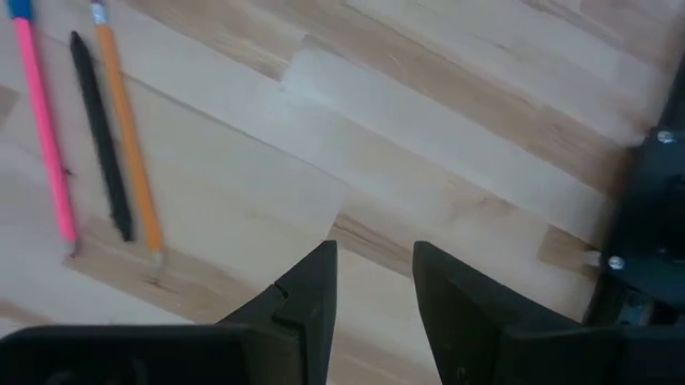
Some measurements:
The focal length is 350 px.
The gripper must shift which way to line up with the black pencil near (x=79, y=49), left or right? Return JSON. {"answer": "left"}
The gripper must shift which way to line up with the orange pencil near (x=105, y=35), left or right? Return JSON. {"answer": "left"}
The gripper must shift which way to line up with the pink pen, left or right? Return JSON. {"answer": "left"}
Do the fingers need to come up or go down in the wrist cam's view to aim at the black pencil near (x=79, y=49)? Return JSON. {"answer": "up"}
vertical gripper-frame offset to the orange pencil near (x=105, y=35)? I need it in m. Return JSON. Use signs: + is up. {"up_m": 0.075}
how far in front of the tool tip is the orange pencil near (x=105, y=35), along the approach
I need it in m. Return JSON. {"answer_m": 0.163}
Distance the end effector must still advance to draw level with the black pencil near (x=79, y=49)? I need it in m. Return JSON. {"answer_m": 0.156}
